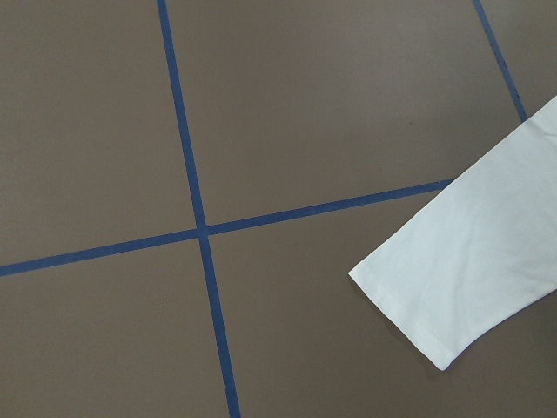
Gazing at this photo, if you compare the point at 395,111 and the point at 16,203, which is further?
the point at 395,111

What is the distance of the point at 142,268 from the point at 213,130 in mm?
165

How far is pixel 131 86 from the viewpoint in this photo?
0.449 meters

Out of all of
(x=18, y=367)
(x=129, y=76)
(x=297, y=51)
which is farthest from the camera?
(x=297, y=51)

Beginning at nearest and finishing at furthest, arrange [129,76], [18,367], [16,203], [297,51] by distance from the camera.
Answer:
[18,367] < [16,203] < [129,76] < [297,51]

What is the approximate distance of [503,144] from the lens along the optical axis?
475 millimetres

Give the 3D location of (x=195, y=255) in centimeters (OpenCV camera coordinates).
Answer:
(-8.4, 4.5, 40.8)

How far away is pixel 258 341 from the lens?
393 millimetres

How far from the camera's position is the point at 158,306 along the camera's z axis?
1.288 feet

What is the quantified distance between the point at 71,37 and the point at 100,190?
0.613 feet

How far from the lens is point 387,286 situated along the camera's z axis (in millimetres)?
418

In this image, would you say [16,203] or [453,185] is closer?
[16,203]

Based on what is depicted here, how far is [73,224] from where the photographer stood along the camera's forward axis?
0.405m

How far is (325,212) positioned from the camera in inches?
17.08

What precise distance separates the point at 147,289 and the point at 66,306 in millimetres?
76

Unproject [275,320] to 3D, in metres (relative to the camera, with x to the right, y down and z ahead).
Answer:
(-0.003, 0.108, 0.400)

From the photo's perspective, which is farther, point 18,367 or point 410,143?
point 410,143

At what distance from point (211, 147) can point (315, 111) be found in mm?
126

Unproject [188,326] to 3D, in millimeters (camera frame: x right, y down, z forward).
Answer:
(-87, 111, 390)

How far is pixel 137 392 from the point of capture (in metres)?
0.371

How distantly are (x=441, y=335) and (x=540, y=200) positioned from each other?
19.9 cm

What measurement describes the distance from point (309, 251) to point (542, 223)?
0.268m

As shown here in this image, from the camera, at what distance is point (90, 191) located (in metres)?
0.415
